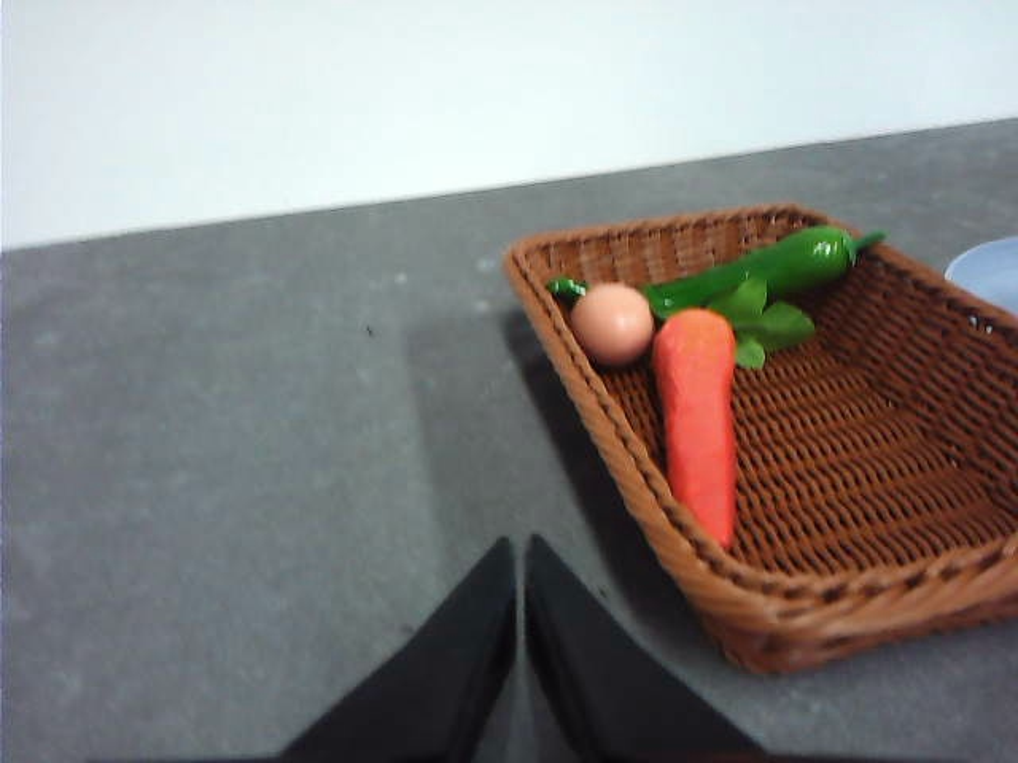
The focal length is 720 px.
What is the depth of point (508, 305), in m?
0.50
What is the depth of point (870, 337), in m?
0.37
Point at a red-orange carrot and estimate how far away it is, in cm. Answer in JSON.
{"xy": [700, 420], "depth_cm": 29.6}
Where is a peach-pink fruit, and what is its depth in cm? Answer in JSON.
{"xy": [613, 323], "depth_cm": 36.6}
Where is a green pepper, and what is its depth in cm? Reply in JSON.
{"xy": [764, 271], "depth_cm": 39.1}
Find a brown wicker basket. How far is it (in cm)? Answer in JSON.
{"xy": [891, 461], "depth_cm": 31.5}
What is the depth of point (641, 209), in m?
0.65
